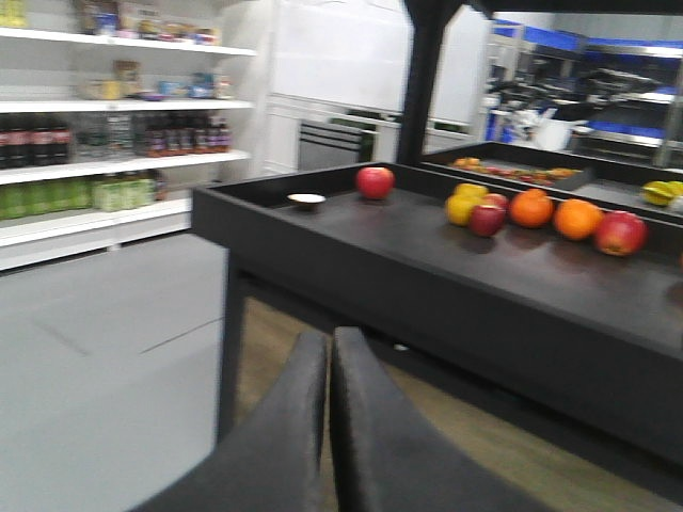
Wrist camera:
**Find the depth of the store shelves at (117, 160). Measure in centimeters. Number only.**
266.7

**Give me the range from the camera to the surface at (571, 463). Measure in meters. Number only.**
0.749

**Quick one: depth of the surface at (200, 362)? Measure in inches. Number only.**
70.1

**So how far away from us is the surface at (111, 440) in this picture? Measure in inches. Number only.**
55.0

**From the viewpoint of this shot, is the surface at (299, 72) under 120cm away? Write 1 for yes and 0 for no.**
0

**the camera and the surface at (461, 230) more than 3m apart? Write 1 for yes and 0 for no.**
0

